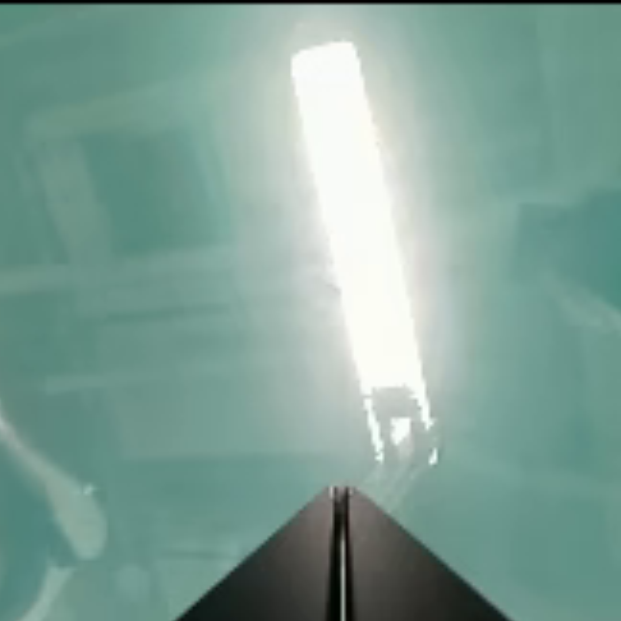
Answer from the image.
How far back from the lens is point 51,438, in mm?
Looks like 327 millimeters.
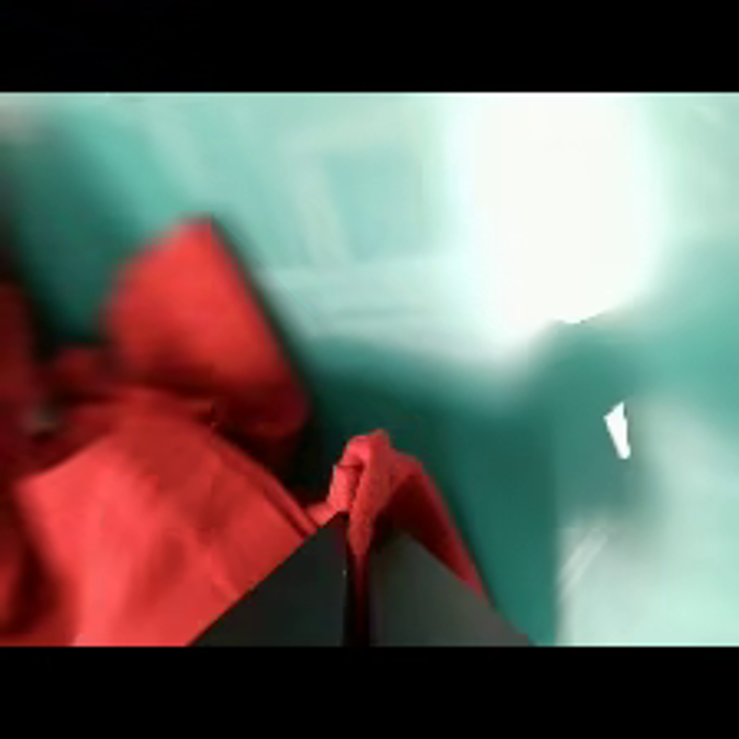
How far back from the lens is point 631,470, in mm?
Looks like 184 millimeters.
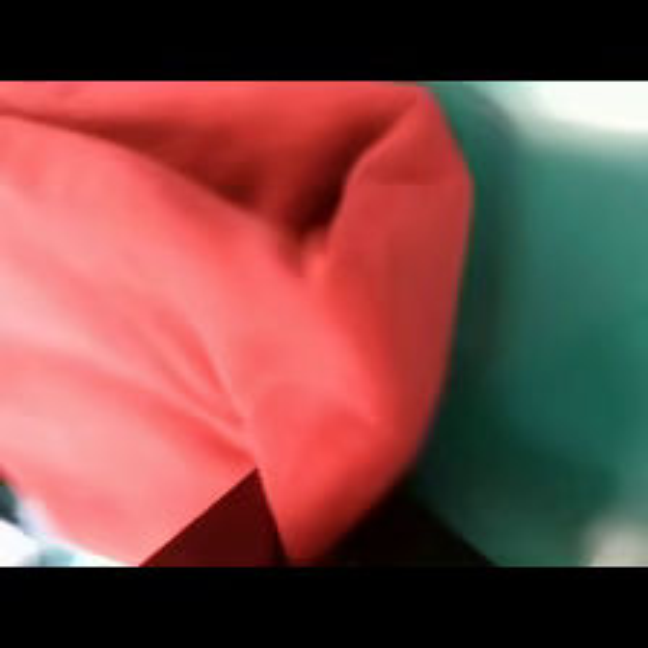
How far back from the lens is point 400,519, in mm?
Looks like 119 millimeters.
